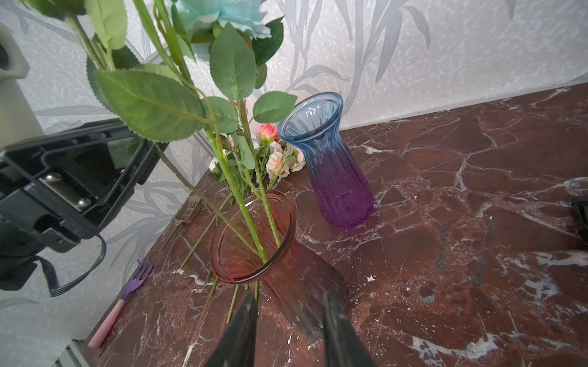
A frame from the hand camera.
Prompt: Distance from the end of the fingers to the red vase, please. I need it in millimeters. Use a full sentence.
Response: From the end effector fingertips to the red vase it is 138 millimetres.

